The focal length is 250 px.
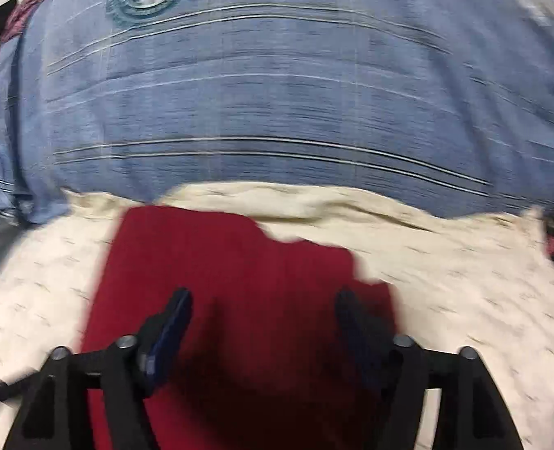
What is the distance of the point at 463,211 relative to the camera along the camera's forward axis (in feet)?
0.805

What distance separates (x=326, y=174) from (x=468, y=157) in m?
0.171

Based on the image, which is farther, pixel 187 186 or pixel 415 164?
pixel 187 186

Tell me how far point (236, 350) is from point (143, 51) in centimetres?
32.0

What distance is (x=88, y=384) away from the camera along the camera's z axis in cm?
5.4

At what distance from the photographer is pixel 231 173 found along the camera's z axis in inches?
10.42

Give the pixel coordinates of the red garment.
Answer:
(224, 271)

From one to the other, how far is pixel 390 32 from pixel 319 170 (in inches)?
6.82

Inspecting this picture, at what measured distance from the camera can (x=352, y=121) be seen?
23.0 cm

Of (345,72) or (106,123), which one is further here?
(106,123)

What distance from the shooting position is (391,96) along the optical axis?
0.211m

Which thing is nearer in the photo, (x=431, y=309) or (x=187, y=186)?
(x=431, y=309)

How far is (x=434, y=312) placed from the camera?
187mm

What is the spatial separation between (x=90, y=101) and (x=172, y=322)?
0.329m

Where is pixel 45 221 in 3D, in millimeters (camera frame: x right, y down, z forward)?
(-443, -3, 328)

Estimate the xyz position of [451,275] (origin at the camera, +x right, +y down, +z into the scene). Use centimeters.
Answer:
(18.5, 5.4, 21.5)

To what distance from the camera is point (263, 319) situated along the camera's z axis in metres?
0.147

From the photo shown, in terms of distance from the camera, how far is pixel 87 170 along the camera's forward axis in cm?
27.4
